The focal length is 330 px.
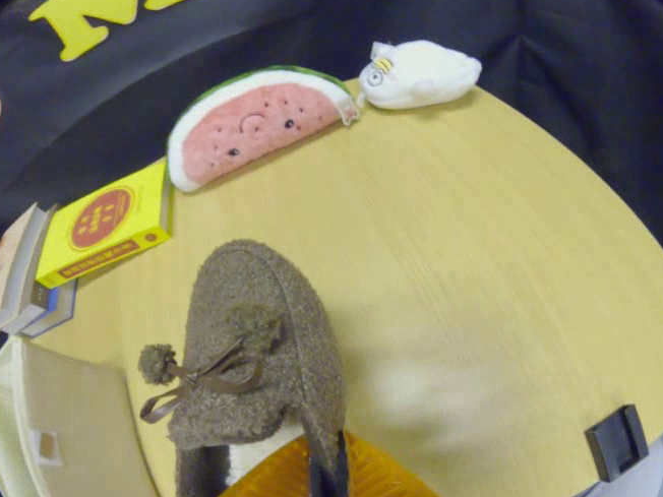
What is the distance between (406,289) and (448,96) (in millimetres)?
378

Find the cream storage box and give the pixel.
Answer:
(60, 449)

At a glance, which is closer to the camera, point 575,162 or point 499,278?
point 499,278

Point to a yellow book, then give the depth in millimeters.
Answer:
(104, 224), 440 millimeters

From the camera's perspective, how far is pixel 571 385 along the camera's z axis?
0.21 m

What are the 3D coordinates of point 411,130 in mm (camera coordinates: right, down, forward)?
(119, -212, 465)

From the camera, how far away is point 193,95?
620 millimetres

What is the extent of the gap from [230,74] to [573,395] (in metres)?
0.85

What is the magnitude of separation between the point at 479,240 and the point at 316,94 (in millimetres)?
333

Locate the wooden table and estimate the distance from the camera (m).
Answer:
[496, 276], 0.294 m

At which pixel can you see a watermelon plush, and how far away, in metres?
(252, 124), 0.434 metres

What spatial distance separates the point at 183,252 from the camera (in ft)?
1.40

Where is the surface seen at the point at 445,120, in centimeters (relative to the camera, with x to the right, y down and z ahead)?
(17.7, -24.1, 46.4)

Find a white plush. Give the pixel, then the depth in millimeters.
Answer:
(420, 73), 419 millimeters

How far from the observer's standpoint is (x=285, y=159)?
0.49 meters

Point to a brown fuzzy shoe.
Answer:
[257,327]

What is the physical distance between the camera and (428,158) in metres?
0.42

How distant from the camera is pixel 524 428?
0.20 m

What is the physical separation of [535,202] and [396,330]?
0.24 metres

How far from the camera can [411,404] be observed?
24.3cm

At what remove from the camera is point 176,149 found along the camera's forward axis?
17.02 inches

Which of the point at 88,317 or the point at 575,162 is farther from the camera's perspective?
the point at 88,317
